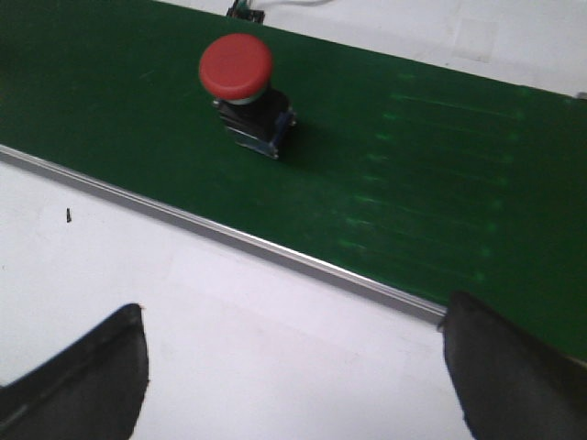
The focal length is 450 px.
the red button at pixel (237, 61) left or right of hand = left
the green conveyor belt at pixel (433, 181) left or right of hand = right
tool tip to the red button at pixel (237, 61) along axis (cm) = 13.0
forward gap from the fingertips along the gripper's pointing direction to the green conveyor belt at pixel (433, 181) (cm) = 16.2
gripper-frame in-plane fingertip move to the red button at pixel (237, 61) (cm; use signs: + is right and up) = [-3.0, 6.1]
